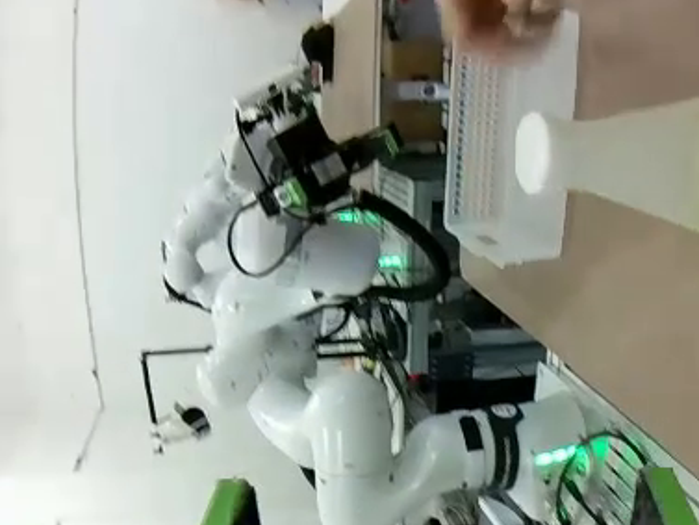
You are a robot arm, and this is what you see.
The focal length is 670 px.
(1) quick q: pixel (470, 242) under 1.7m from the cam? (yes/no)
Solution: Yes
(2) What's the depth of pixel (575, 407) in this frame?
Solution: About 92.7cm
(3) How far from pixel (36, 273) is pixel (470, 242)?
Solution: About 482.1cm
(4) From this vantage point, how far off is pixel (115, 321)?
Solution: About 508.9cm
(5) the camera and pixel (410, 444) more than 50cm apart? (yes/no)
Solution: Yes
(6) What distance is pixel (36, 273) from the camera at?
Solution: About 487.2cm
